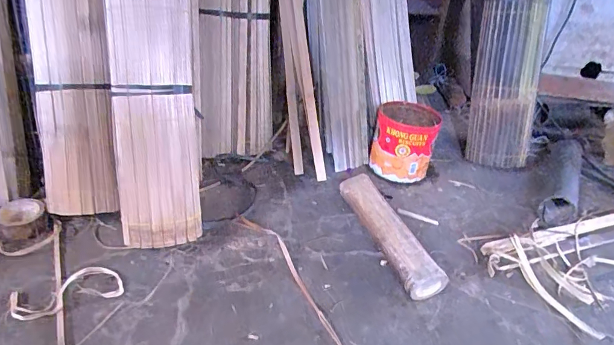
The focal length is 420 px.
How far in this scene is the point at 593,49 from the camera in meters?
1.31

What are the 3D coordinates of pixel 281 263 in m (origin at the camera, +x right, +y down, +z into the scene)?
(-0.047, 0.167, 0.774)

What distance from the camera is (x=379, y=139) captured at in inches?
41.11

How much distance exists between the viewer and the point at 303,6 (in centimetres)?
108.3

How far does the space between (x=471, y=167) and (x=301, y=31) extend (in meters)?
0.57

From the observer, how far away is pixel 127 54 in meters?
1.02

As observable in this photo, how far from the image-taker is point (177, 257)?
752mm

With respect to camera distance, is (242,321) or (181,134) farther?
(181,134)

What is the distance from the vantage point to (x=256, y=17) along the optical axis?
99.8 centimetres

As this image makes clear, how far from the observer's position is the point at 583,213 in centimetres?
96.2

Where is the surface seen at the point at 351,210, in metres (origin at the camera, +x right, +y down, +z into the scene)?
(0.097, 0.082, 0.918)

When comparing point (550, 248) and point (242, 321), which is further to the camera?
point (550, 248)

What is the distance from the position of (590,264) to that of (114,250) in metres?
0.91

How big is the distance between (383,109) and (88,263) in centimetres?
74.3

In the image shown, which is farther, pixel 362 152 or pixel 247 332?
pixel 362 152

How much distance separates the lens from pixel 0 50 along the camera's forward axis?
808 mm

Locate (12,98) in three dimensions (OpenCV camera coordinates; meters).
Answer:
(-0.575, -0.144, 0.828)

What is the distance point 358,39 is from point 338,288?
69.6cm

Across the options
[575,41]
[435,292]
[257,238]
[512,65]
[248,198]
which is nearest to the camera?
[435,292]

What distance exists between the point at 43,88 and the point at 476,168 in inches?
39.50

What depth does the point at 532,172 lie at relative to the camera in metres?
1.15

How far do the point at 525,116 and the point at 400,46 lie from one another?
38.8 centimetres

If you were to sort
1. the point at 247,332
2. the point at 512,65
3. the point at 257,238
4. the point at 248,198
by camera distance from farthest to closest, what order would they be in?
1. the point at 512,65
2. the point at 248,198
3. the point at 257,238
4. the point at 247,332
